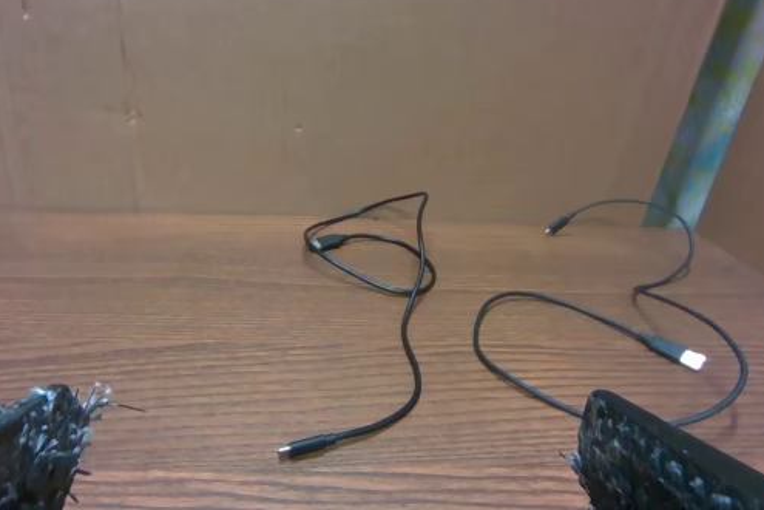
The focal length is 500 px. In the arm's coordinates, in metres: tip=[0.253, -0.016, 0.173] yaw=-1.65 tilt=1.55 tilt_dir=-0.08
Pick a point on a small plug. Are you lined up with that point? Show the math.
Small plug: pixel (662, 346)
Where the gripper would land, going straight down: below the image
Gap right in the image ≈ 0.287 m
Gap up in the image ≈ 0.267 m
Image right, in the arm's axes = (cos(yaw), sin(yaw)) = (cos(-1.65), sin(-1.65)) = (-0.079, -0.997)
Image up, in the arm's axes = (-sin(yaw), cos(yaw)) = (0.997, -0.079)
Move = gap right × image right + gap up × image up = 0.287 × (-0.079, -0.997) + 0.267 × (0.997, -0.079) = (0.244, -0.307) m
New position = tip + move = (0.253, -0.016) + (0.244, -0.307) = (0.497, -0.323) m
Length of the move = √(0.244² + (-0.307)²) = 0.392 m
Lined up (within 0.02 m)? 0.392 ≥ 0.02, so no
